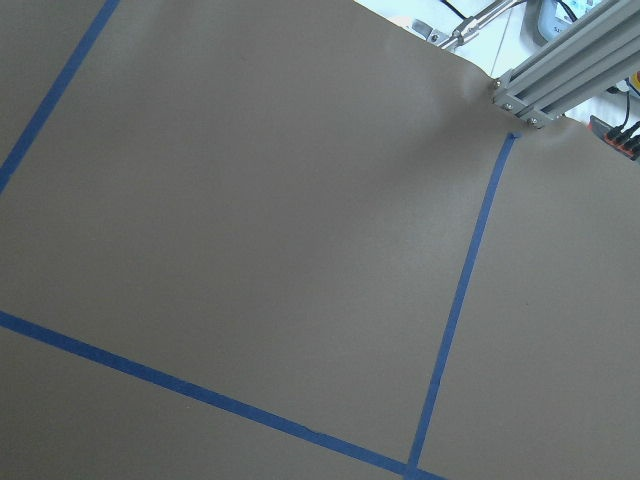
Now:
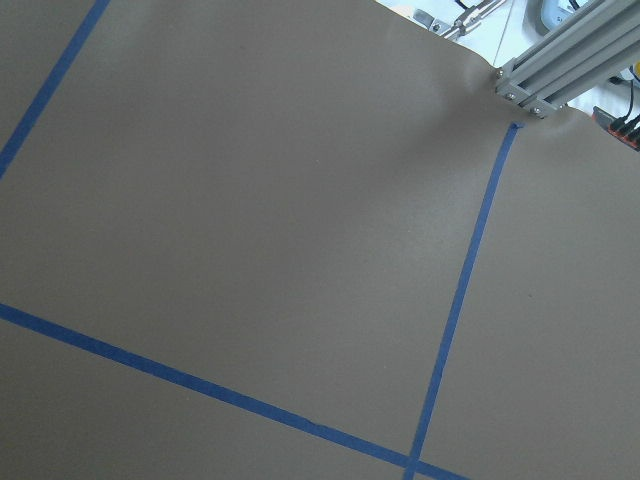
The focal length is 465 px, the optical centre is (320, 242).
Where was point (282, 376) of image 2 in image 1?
[281, 384]
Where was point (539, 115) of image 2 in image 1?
[536, 125]
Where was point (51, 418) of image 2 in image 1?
[52, 426]
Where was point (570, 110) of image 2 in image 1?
[567, 120]
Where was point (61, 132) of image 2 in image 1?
[63, 141]
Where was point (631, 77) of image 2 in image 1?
[627, 88]
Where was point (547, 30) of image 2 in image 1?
[545, 41]
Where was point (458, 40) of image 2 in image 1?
[456, 50]
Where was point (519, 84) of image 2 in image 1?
[516, 95]
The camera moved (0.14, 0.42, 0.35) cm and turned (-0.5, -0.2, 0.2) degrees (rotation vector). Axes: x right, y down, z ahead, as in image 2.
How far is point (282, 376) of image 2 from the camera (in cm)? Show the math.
In image 1: (281, 384)
Lens distortion: small
With the camera's turn undone = (281, 384) rotated by (0.5, 0.2, -0.2) degrees = (283, 380)
Disparity in y = 380 - 376 = 4 px, too small to triangulate
Depth by eye ≈ 38.4 cm
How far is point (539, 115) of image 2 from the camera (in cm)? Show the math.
In image 1: (536, 125)
Lens distortion: small
With the camera's turn undone = (536, 125) rotated by (0.5, 0.2, -0.2) degrees = (538, 120)
Disparity in y = 120 - 115 = 5 px, too small to triangulate
Depth by eye ≈ 49.1 cm
